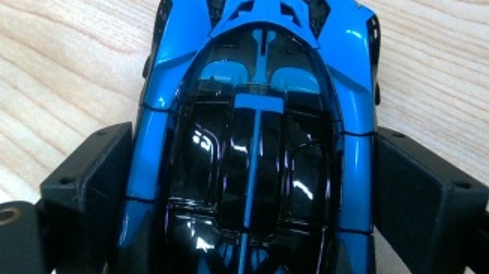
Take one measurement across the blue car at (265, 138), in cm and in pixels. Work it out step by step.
Physical size ≈ 5.6 cm
Edge pixels: (136, 135), (371, 141)
Size in pixels = √((371 − 136)² + (141 − 135)²) = 235 px
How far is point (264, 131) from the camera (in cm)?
7.4
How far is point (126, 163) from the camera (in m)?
0.08
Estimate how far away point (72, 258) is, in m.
0.07
